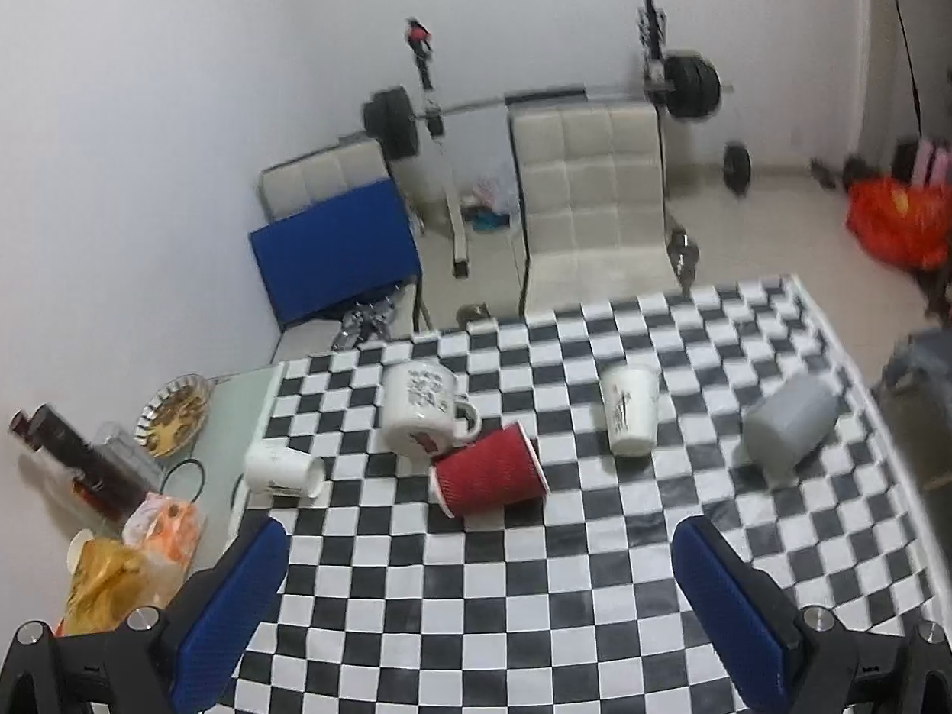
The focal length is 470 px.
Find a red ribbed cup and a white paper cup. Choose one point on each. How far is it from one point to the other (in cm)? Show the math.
Red ribbed cup: at (489, 473), depth ≈ 47.5 cm
White paper cup: at (630, 410), depth ≈ 50.4 cm
Difference across the image ≈ 17.0 cm
Depth difference = 50.4 − 47.5 = 2.9 cm
Straight-line distance = √(difference across the image² + depth difference²) = √(17.0² + 2.9²) = 17.2 cm
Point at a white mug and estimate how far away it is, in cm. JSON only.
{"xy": [421, 399], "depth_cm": 53.8}
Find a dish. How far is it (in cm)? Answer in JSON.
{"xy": [172, 406], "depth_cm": 73.0}
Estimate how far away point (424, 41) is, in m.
1.54
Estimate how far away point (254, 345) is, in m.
1.19
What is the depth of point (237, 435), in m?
0.68
